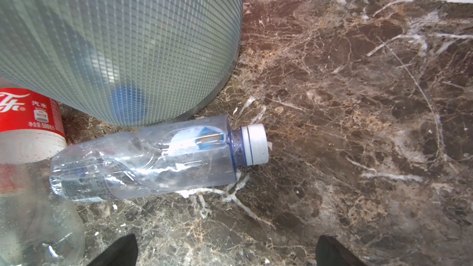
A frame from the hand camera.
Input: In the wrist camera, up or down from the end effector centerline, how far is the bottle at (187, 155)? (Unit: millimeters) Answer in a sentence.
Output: In the wrist view, the vertical jog that puts the tool tip in line with the bottle at (187, 155) is 16 mm up.
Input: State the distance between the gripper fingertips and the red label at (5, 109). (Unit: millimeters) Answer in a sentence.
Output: From the fingertips, the distance to the red label at (5, 109) comes to 225 mm.
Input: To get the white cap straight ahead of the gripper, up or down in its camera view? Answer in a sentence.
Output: In the wrist camera image, pointing straight at the white cap requires the gripper to move up.
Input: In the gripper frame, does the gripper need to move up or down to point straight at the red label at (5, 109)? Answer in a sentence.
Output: In the tool frame, the vertical direction toward the red label at (5, 109) is up.
